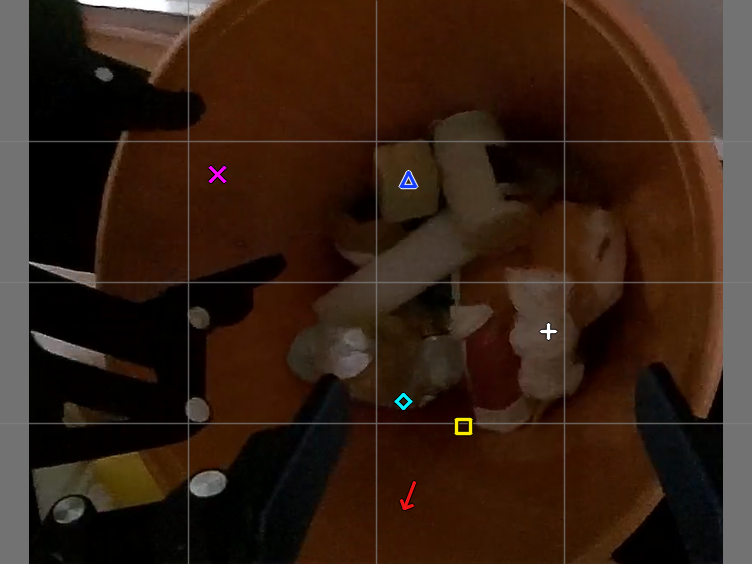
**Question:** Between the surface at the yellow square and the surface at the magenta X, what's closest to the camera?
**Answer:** surface at the magenta X

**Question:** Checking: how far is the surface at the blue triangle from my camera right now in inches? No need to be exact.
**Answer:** 12

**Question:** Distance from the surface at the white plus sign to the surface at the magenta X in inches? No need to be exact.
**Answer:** 8

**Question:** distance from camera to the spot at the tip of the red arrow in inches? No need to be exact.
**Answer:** 9

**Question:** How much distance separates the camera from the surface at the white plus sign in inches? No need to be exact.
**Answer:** 11

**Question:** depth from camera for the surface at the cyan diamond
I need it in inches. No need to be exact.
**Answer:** 13

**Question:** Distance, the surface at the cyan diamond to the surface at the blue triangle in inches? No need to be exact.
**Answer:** 5

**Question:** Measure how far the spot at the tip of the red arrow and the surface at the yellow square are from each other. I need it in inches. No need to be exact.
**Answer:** 3

